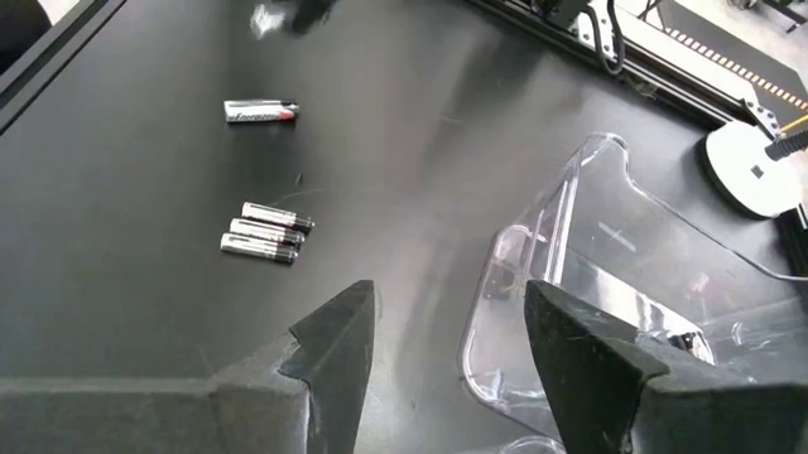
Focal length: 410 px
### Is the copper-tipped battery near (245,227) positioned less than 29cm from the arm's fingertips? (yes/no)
yes

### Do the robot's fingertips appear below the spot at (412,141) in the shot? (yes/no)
yes

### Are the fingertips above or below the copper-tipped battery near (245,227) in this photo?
below

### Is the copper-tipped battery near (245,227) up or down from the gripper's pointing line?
down

